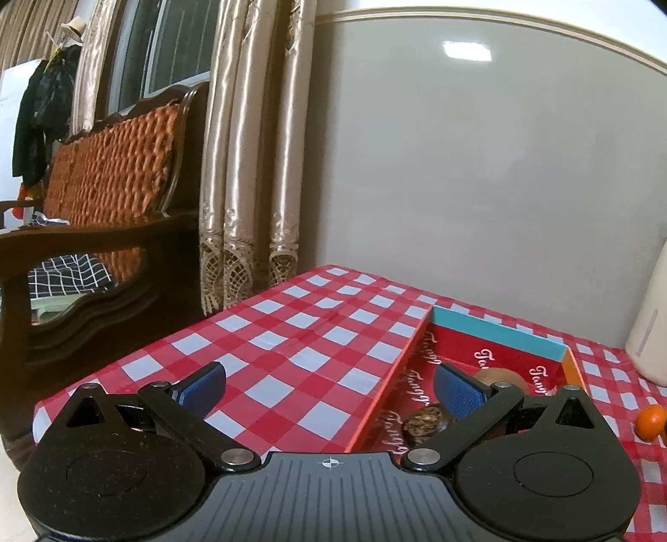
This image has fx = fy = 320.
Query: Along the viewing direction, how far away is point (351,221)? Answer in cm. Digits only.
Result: 63.3
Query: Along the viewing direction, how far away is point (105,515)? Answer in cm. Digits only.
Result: 3.2
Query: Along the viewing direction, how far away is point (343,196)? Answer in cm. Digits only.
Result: 62.9
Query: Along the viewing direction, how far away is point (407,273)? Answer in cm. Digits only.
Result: 59.7
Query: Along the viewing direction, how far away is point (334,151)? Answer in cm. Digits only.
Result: 61.5
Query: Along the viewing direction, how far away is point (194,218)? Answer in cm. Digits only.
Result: 64.8
